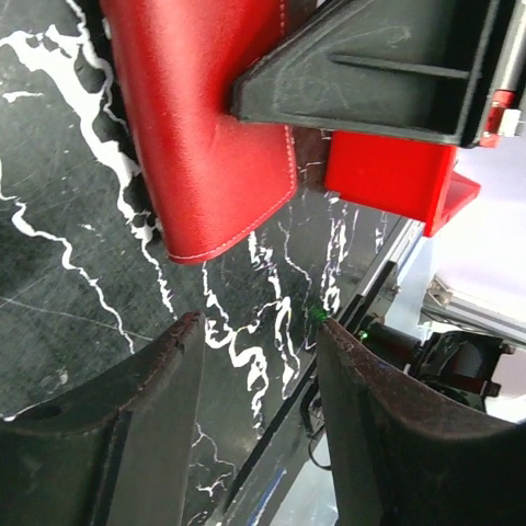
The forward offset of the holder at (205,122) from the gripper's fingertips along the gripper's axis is 6 centimeters.
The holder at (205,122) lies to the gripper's left.
